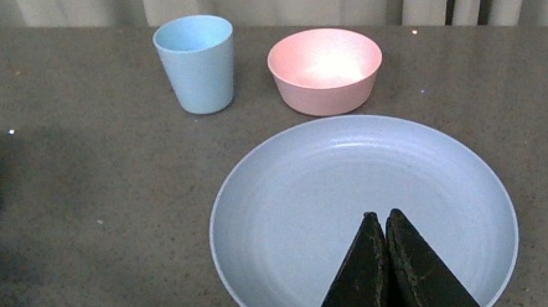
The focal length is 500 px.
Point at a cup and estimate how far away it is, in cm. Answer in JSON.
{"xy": [191, 79], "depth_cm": 47.8}
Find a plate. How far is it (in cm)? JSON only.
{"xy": [290, 206], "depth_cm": 40.3}
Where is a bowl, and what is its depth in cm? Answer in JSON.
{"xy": [324, 69], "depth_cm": 56.5}
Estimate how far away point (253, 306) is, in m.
0.314
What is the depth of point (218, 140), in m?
0.482
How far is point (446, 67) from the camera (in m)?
0.591
